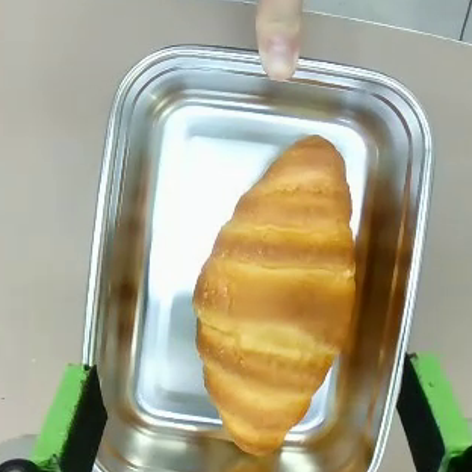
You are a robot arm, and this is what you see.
I need the width of the bread. No need to be exact.
Answer: Approx. 7 centimetres.
The bread — how long is it? No need to be exact.
Answer: Approx. 13 centimetres.
How much distance separates the camera from the bread? No need to be exact.
Answer: Approx. 22 centimetres.
what depth is the container at
No need to be exact.
Answer: Approx. 21 centimetres.
